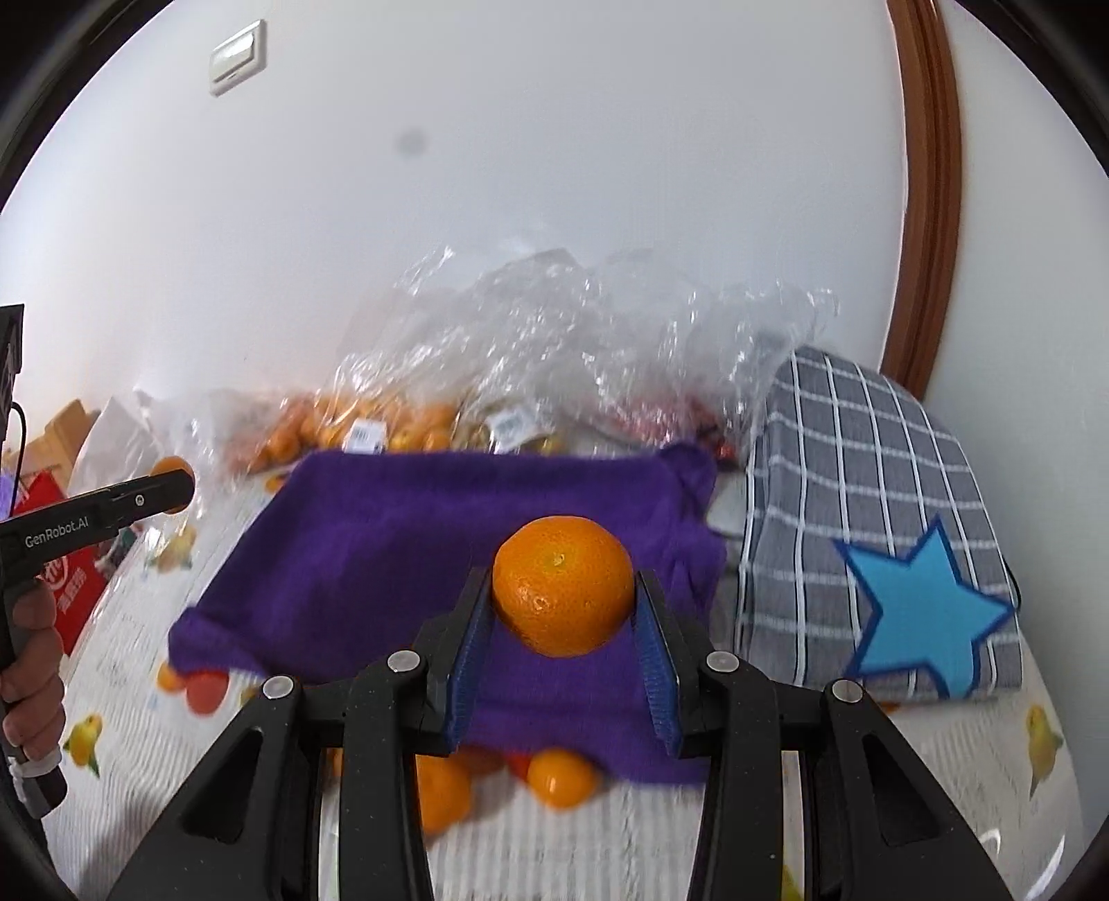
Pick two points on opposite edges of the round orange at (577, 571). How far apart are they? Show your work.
True span ~ 3.8 cm
Opposite edges: (512, 631), (615, 537)
Apparent span = sqrt((615 - 512)**2 + (631 - 537)**2) = 139 px
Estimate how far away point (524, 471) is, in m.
0.339
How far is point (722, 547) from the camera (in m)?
0.243
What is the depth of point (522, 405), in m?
0.385
